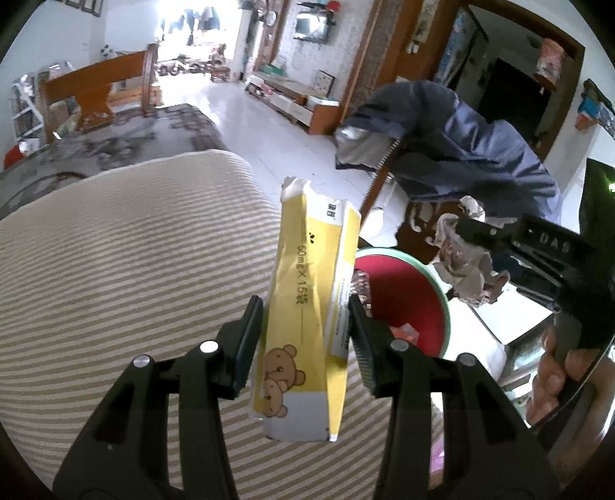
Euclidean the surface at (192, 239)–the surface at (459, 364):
0.262 m
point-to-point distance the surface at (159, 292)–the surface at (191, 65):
5.181 m
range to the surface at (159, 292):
0.194 m
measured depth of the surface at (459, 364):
0.061 m
